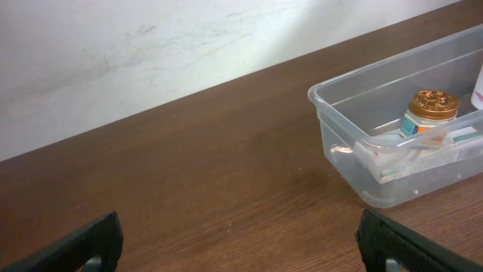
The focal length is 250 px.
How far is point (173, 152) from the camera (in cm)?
43.4
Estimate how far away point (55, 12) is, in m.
0.472
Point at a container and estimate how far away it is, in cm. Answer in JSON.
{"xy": [361, 100], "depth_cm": 31.4}
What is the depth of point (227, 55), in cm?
59.2
